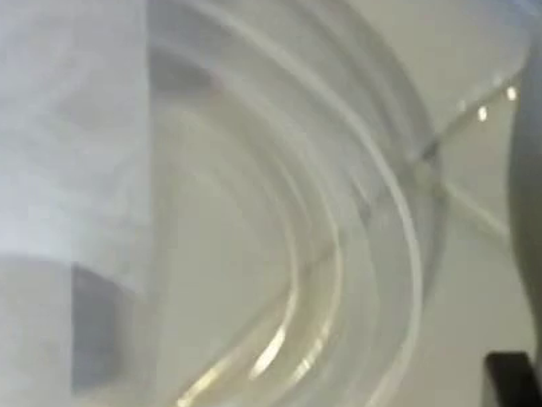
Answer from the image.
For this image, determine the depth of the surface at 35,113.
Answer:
0.224m.
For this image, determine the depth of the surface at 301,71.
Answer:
0.242m.
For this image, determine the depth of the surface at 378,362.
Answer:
0.295m.
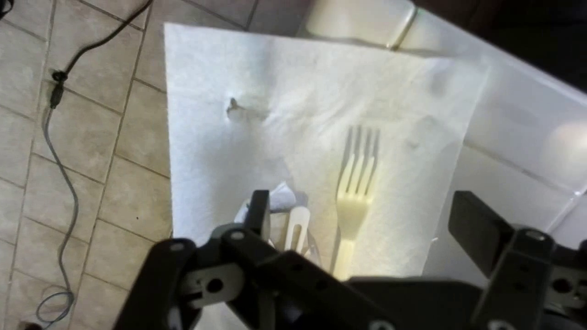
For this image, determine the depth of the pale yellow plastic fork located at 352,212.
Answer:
0.231m.
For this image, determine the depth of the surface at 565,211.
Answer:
0.223m.
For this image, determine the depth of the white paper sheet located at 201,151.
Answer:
0.212m.
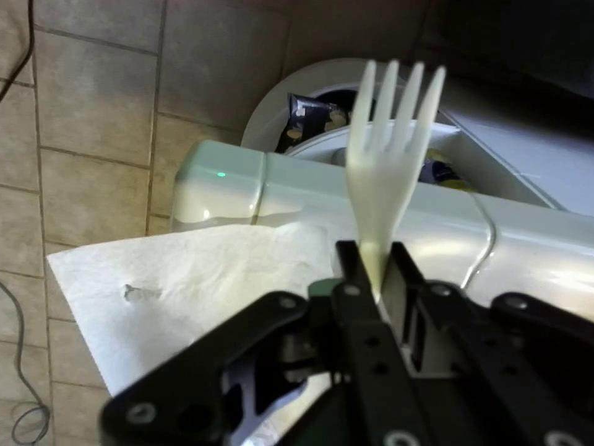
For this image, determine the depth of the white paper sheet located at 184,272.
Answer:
0.300m.
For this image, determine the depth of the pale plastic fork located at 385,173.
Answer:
0.167m.
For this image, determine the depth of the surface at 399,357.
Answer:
0.093m.
